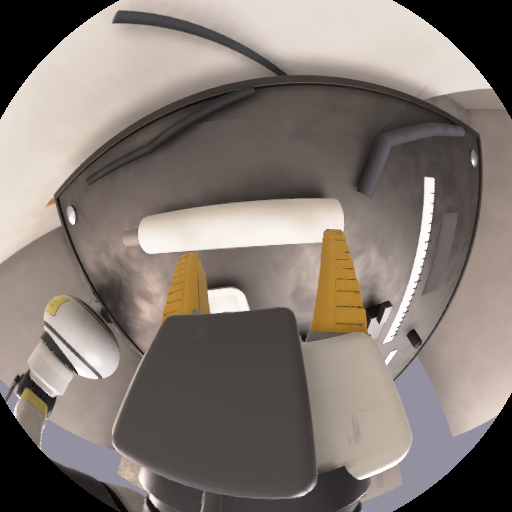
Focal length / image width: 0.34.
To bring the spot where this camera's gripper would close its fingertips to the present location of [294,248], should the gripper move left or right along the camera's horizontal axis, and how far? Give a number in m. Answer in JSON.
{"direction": "right", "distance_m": 0.053}

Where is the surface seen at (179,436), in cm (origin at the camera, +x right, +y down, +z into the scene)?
(-1.0, 2.4, 1.3)

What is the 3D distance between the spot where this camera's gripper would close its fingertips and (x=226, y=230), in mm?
50

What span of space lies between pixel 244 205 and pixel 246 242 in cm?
4.3

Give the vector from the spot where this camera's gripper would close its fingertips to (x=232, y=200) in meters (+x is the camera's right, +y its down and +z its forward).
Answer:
(-0.037, -0.072, 0.059)

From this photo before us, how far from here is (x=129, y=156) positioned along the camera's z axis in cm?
17.1

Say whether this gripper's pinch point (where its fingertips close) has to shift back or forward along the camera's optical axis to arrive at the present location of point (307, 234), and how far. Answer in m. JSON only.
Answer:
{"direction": "forward", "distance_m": 0.022}

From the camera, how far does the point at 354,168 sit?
198 millimetres

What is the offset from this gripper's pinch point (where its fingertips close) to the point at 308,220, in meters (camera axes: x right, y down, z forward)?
(0.053, -0.036, 0.014)

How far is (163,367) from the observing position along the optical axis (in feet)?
0.078

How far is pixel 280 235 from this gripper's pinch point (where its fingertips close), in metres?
0.038

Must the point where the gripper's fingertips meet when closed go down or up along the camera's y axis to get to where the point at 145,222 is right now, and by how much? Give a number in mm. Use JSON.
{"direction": "up", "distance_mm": 42}

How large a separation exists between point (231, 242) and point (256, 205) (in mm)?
51

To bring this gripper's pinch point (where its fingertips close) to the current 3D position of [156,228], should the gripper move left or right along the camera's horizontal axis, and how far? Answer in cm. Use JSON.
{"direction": "left", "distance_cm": 13.0}

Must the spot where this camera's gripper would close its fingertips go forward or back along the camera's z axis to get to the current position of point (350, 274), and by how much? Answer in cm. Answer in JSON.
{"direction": "back", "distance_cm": 8.3}

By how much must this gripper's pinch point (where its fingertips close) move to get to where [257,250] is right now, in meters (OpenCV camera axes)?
(-0.002, -0.005, 0.092)

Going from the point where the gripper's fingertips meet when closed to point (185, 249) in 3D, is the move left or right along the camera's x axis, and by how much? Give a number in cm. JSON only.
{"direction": "left", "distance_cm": 9.5}

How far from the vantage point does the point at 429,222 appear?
21.7 centimetres

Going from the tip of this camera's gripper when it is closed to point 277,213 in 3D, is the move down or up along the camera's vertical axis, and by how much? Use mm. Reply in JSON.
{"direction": "up", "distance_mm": 43}

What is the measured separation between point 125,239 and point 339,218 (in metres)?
0.297
